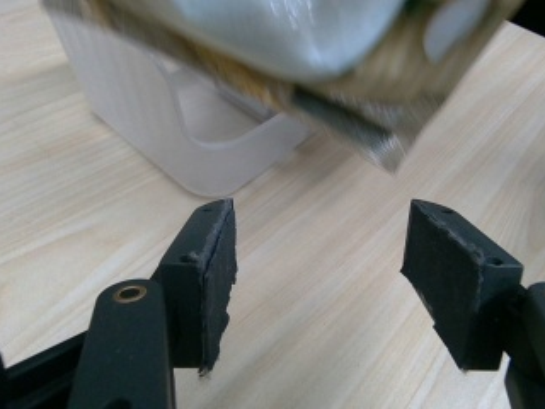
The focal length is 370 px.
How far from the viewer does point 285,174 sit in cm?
24.2

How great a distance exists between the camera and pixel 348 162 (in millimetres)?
257

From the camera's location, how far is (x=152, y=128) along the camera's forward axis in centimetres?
19.3

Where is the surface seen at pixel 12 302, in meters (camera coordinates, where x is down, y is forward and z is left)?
(0.045, 0.174, 0.119)

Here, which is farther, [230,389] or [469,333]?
[230,389]

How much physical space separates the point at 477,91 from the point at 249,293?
29.7cm

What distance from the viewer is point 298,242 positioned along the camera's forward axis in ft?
0.690

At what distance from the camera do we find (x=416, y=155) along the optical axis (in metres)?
0.270

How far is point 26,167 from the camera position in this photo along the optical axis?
22.2 centimetres

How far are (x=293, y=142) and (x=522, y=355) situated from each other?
0.633 ft

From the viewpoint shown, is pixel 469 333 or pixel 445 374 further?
pixel 445 374

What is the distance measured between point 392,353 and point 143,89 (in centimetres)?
17.0

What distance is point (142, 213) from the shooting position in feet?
0.693

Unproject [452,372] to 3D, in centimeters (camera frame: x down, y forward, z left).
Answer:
(8.1, 17.3, -8.7)

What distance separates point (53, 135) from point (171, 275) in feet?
0.708

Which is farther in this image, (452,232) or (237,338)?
(237,338)

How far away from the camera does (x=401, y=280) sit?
20.2 centimetres

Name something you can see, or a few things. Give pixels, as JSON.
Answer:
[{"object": "translucent plastic container", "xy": [184, 120]}, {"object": "bag", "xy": [286, 51]}]
